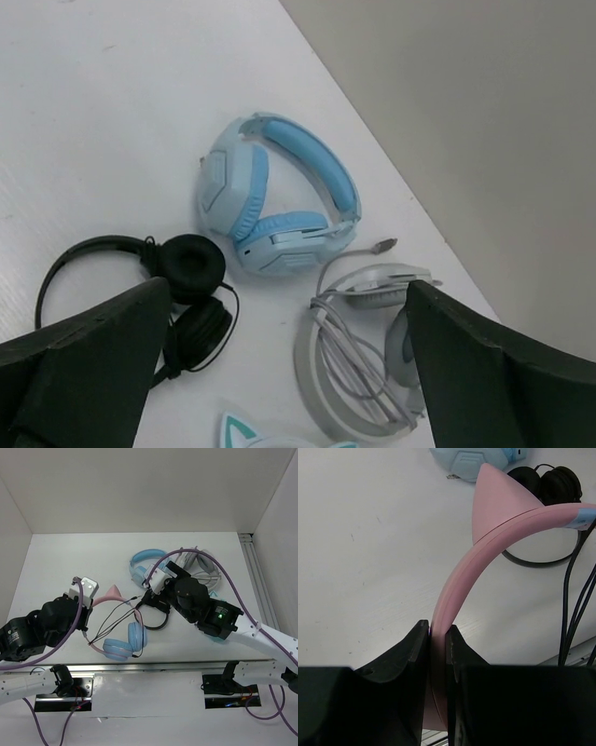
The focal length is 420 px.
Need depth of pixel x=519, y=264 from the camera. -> 67.1 centimetres.
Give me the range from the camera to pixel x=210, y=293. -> 41.0 centimetres.
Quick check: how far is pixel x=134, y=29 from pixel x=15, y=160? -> 22.2 centimetres.
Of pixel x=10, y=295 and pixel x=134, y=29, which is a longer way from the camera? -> Pixel x=134, y=29.
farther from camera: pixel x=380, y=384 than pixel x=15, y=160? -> Yes.
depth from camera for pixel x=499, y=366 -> 7.8 centimetres.
